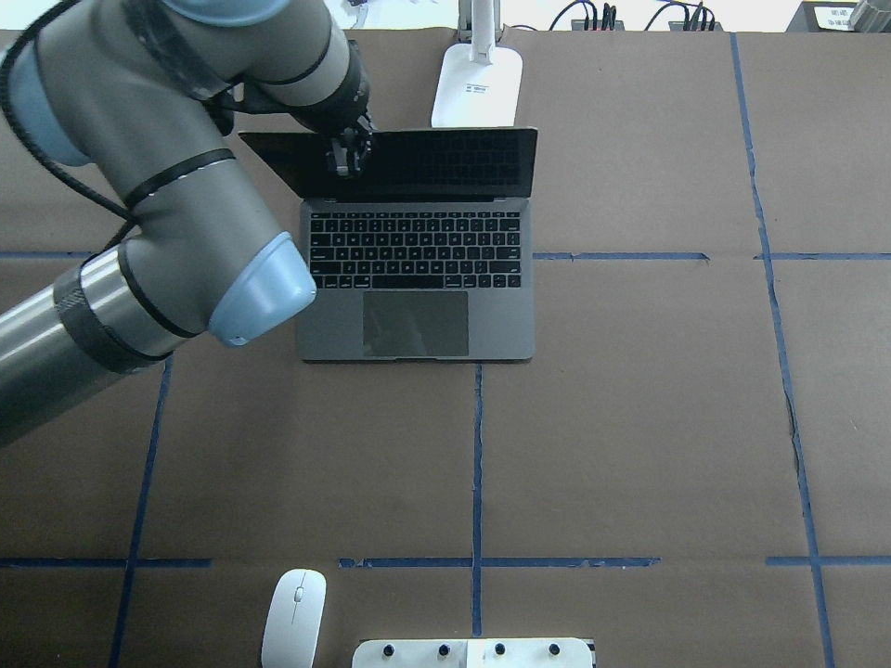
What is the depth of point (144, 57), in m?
0.372
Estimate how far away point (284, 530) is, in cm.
76.7
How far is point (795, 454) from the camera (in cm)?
80.1
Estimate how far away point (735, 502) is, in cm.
78.4
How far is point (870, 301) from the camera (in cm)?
88.2
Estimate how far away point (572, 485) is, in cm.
79.0
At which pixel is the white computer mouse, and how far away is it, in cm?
(294, 623), 70.6 cm
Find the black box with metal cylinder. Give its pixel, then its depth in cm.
(864, 16), 108.0 cm
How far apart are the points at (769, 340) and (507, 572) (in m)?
0.452
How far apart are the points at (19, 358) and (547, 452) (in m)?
0.552
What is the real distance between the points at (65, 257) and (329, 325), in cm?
38.9
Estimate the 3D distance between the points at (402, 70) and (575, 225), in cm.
38.0
